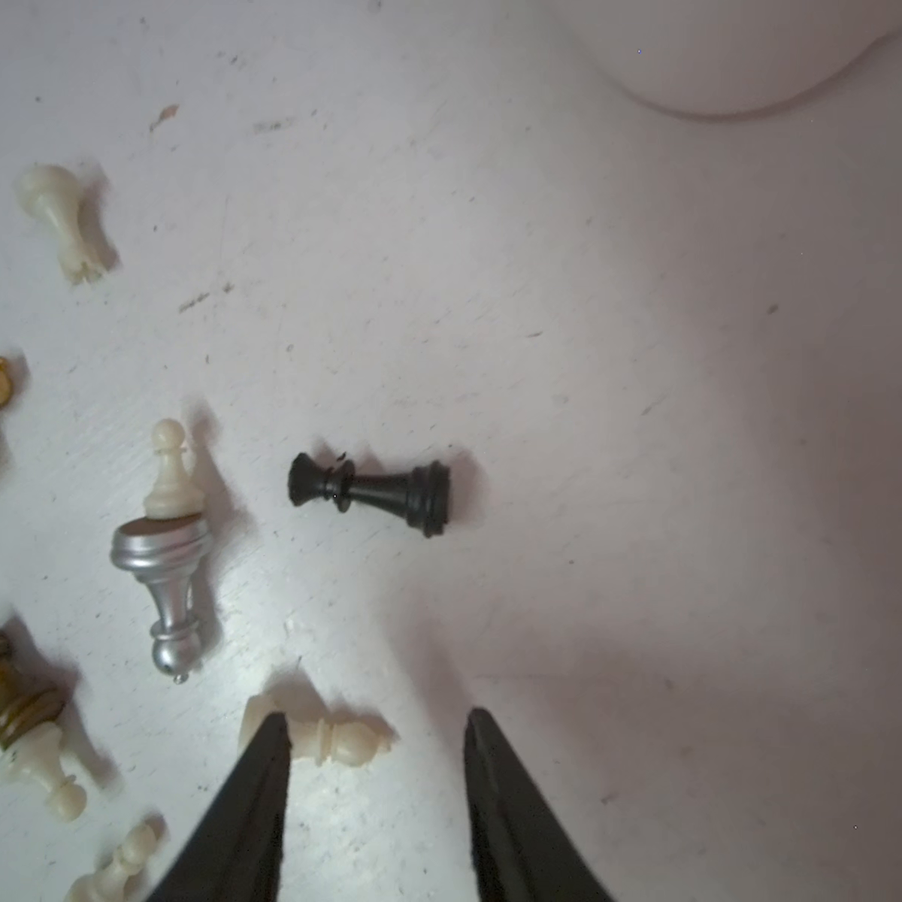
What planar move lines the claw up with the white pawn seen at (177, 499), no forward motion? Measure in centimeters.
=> 5.5 centimetres left and 1.7 centimetres up, roughly.
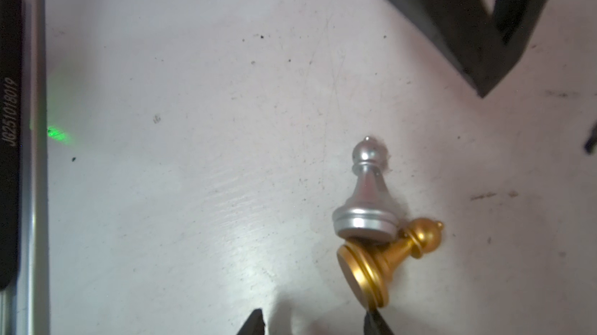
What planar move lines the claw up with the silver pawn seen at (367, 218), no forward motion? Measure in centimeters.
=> 1.9 centimetres right and 3.6 centimetres up, roughly.
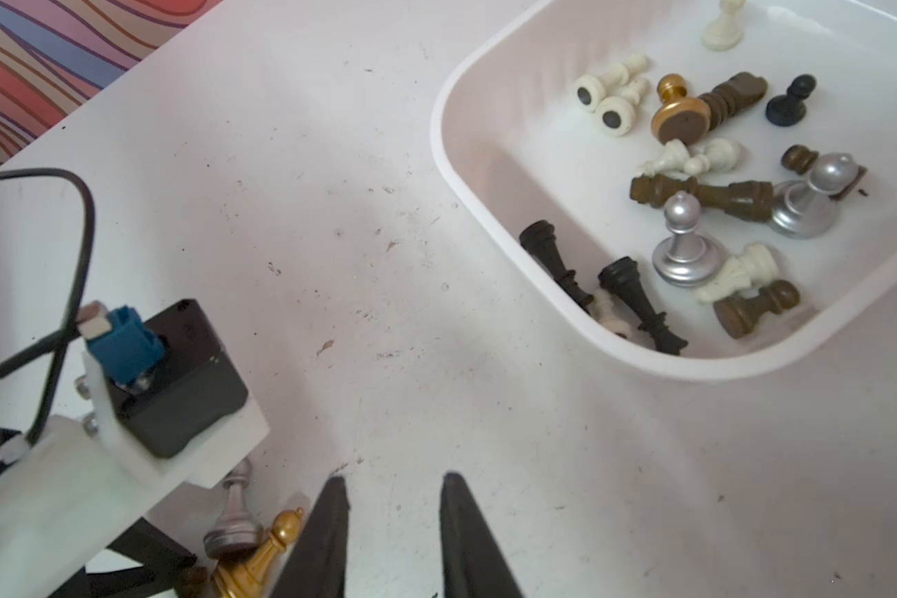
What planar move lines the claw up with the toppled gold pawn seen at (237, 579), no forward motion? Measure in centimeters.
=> 7.1 centimetres left and 12.9 centimetres down, roughly.
